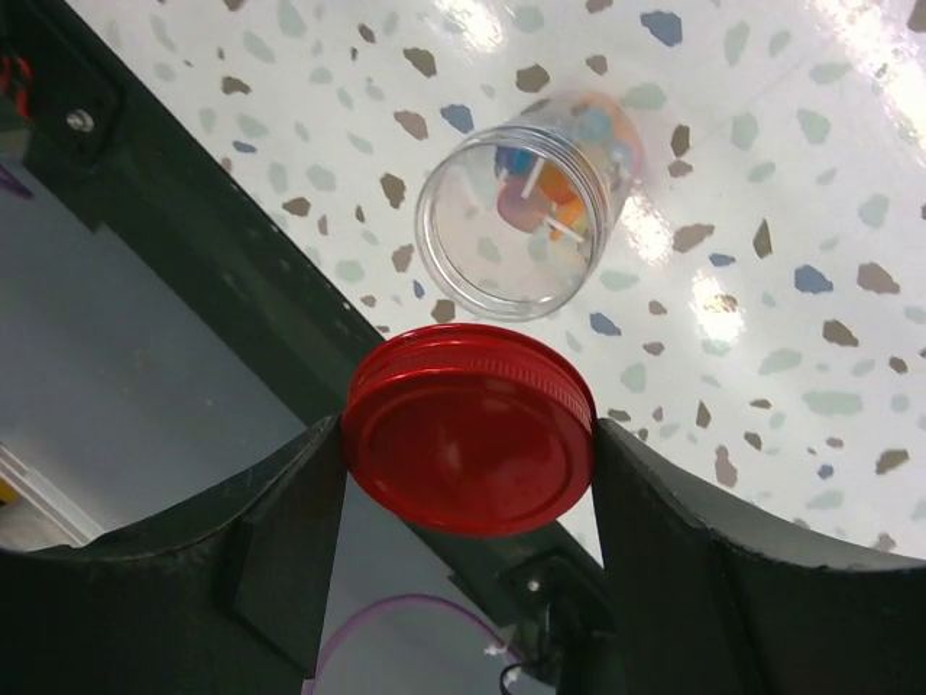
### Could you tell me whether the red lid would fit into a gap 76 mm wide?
Yep

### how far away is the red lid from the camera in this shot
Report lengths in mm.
132 mm

